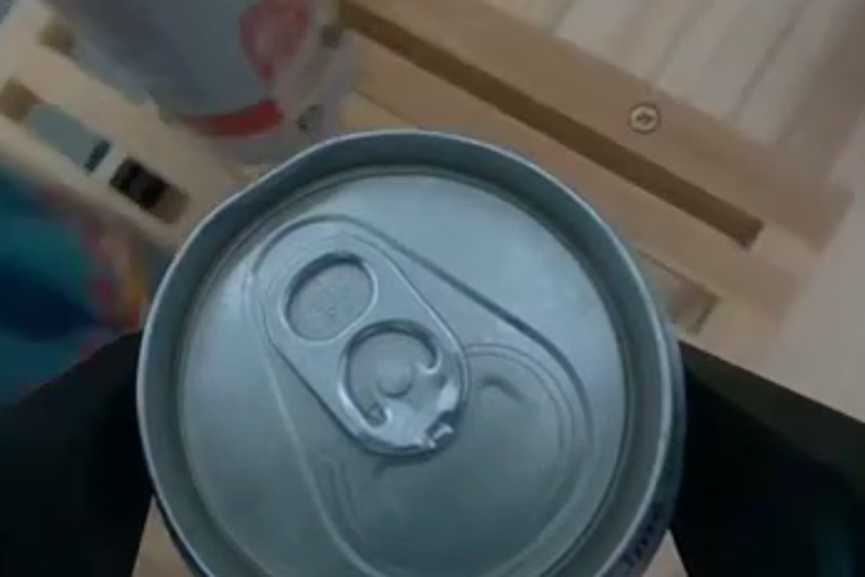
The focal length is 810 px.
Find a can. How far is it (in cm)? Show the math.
Pixel: (413, 399)
Edges: (140, 406), (682, 406)
Span in pixels = 682 − 140 = 542 px
True span ≈ 5.6 cm
Distance = focal length × true span ÷ span in pixels = 810 × 5.6 ÷ 542 = 8.4 cm
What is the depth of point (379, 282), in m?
0.08
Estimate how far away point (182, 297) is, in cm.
8.6
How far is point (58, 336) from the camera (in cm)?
14.4
